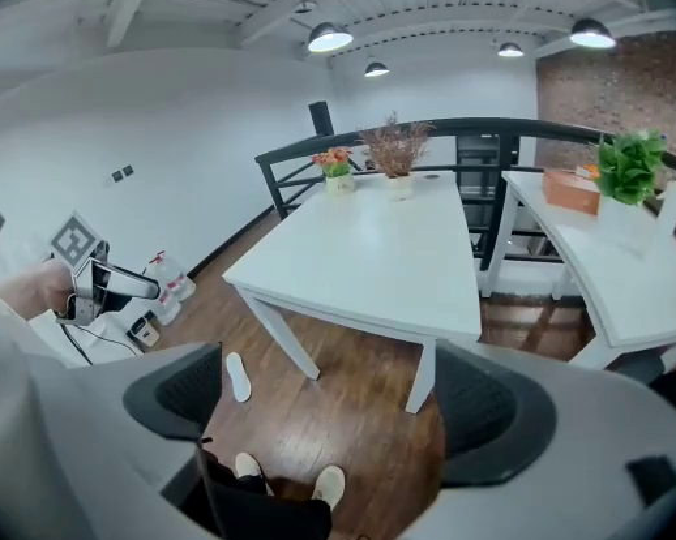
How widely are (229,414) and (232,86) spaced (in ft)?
12.530

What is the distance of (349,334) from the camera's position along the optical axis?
119.5cm

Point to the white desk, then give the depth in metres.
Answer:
(372, 260), 0.447 metres

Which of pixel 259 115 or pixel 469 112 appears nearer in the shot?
pixel 259 115

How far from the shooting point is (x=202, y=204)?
2.124m

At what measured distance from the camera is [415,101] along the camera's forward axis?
11.997ft

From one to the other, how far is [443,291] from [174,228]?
263.2cm

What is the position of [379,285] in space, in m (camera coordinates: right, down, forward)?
(0.082, 0.030, 0.388)

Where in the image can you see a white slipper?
(236, 376)

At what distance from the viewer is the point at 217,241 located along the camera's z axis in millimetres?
2403

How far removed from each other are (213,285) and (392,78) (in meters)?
5.736

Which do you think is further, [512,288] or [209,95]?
[209,95]

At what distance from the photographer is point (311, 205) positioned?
31.47 inches

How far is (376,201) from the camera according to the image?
0.688m

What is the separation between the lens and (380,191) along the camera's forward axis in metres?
0.752

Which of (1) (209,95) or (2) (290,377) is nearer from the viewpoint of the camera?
(2) (290,377)

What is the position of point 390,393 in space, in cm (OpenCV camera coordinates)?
(26.0, 60.9, 88.4)

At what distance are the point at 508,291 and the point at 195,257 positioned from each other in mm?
3145

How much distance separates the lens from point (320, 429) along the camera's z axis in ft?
2.675
